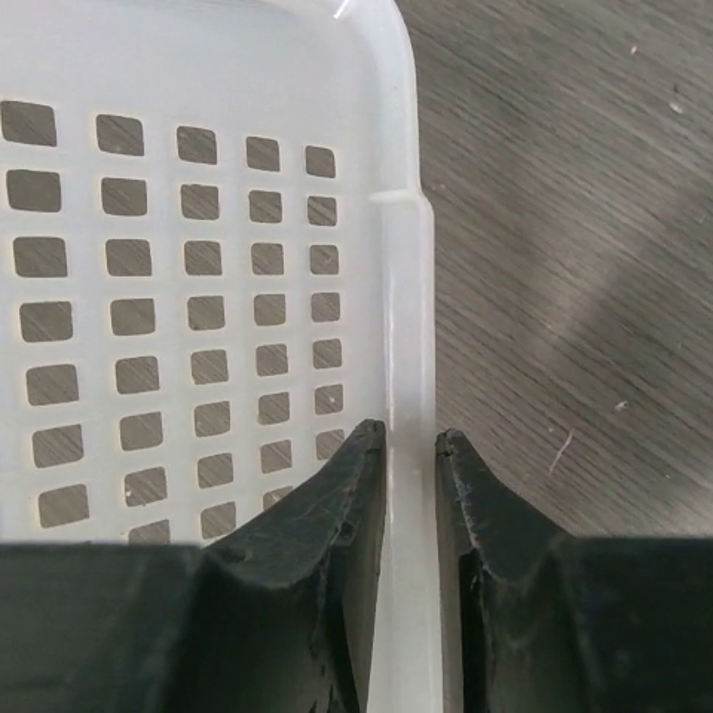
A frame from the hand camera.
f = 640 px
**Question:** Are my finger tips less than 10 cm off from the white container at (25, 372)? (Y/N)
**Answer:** Y

